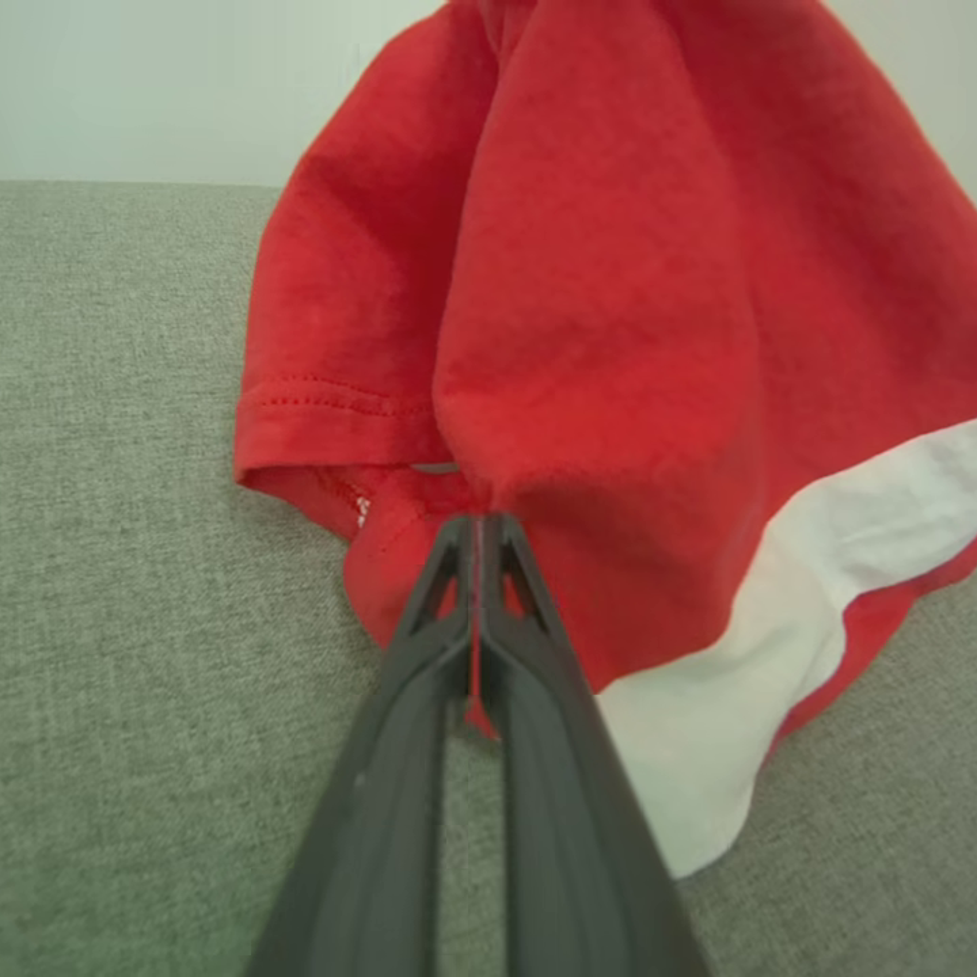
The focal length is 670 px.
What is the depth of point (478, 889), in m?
0.12
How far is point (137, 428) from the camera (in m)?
0.17
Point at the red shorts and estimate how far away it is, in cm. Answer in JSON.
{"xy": [658, 272], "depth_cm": 12.4}
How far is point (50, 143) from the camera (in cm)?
41.6
